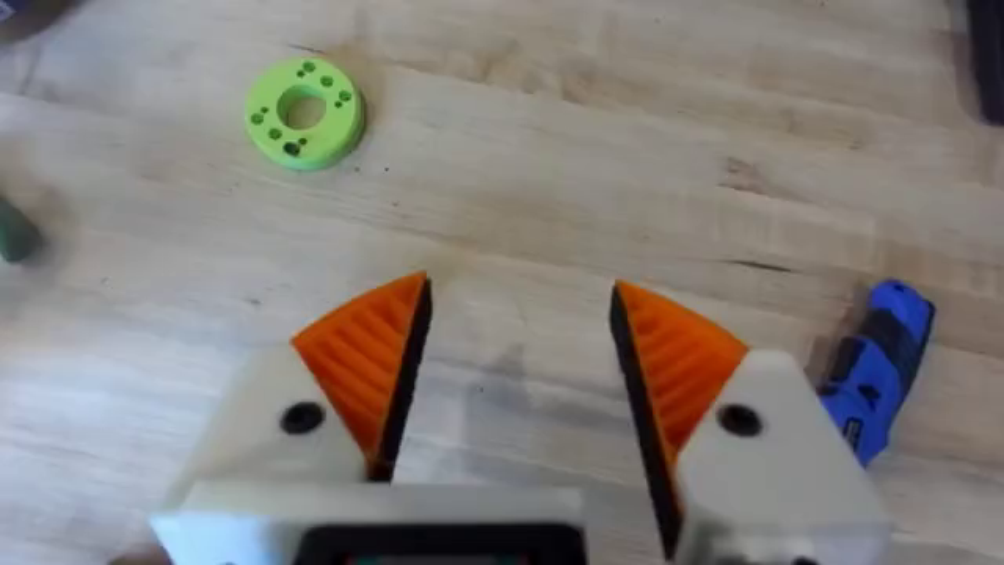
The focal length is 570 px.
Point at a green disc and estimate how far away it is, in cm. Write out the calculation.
Pixel: (311, 148)
Edge pixels: (264, 74), (345, 155)
Size in pixels = sqrt((345 - 264)^2 + (155 - 74)^2) = 115 px
Real size ≈ 9.2 cm
Depth = focal length * real size / size in pixels = 570 * 9.2 / 115 = 45.6 cm
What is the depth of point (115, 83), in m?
0.464
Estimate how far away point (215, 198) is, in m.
0.446
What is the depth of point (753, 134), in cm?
47.1
